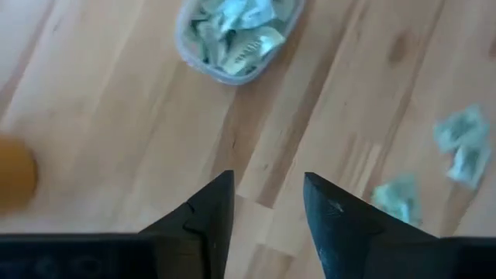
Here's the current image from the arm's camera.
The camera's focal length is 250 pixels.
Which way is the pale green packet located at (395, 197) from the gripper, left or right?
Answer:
From what I can see, right.
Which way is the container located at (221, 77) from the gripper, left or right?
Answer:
From what I can see, left.
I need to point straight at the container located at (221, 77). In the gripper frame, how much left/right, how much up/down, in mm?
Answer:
To line the gripper up with the container located at (221, 77) in its own frame, it should move 39 mm to the left and 31 mm up.
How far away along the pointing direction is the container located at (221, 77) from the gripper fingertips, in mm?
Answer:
Roughly 160 mm.
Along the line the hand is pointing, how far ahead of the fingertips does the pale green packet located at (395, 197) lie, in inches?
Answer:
The pale green packet located at (395, 197) is 5.7 in ahead.
